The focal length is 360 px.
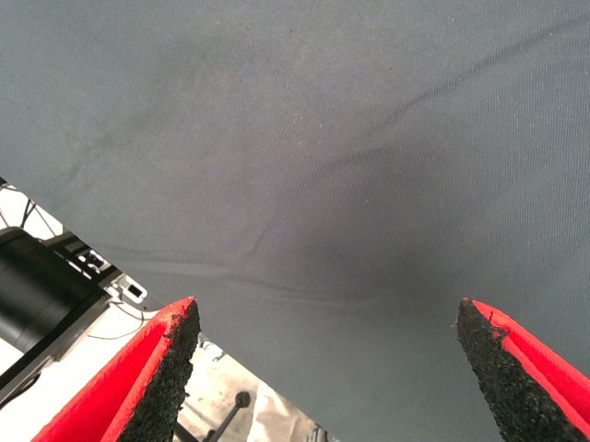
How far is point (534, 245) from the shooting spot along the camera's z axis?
202 millimetres

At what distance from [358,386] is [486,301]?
10.8cm

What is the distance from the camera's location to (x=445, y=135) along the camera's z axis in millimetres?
185

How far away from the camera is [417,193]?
19.9 cm

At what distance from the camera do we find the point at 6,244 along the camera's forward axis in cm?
45.6

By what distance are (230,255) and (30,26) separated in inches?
6.57

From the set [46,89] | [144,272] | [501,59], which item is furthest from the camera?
[144,272]

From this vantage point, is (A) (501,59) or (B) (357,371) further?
(B) (357,371)

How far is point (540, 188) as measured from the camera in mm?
189

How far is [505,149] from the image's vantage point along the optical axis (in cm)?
18.4

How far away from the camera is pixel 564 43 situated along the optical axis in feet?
0.535

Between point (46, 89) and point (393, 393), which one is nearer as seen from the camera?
point (46, 89)

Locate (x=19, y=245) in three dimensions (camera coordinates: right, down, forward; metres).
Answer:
(-0.370, 0.024, 0.467)

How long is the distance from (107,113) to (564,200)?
0.260m

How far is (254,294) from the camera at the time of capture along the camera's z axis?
0.239 metres

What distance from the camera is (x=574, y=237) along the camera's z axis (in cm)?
19.7

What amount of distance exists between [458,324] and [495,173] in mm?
124

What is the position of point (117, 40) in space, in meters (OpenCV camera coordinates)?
(-0.096, -0.100, 0.186)

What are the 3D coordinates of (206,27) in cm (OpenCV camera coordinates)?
(-4.6, -10.2, 17.9)

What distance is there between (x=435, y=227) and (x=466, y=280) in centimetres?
4.0

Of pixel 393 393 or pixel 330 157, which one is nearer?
pixel 330 157

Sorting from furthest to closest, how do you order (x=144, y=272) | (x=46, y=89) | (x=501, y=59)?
(x=144, y=272) → (x=46, y=89) → (x=501, y=59)

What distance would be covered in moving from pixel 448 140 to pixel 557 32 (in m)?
0.064
